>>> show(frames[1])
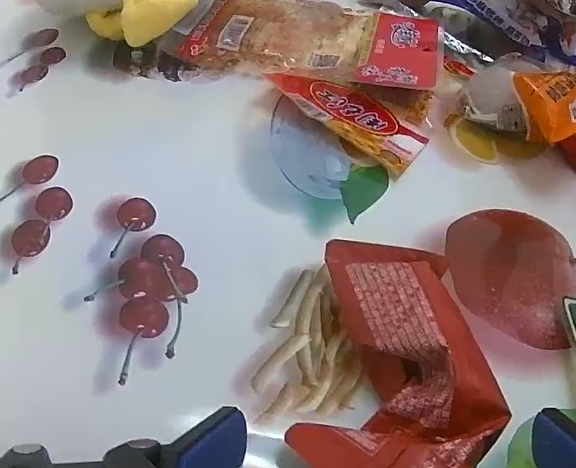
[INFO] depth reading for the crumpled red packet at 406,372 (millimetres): 164
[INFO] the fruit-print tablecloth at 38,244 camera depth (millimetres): 207
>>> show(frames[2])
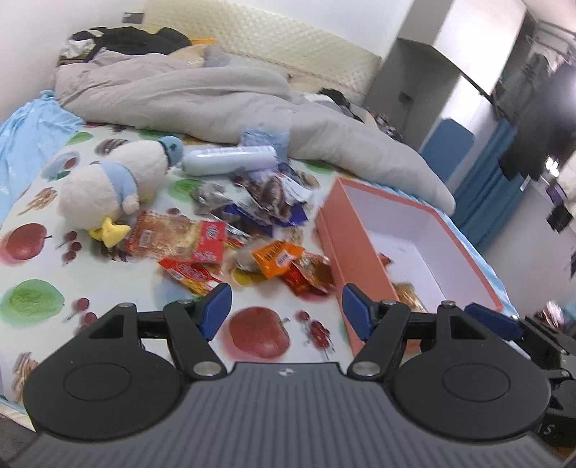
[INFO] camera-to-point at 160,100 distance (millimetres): 606
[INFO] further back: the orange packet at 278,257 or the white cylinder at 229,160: white cylinder
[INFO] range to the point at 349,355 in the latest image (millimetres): 361
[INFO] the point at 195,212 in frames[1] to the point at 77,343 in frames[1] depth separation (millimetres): 51
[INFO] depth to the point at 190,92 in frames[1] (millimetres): 290
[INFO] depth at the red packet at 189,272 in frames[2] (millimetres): 376
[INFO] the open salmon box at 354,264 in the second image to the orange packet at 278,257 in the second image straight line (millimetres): 123
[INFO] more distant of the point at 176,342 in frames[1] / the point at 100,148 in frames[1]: point at 100,148 in frames[1]
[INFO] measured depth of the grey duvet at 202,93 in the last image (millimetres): 686
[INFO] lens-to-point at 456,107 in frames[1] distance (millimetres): 316
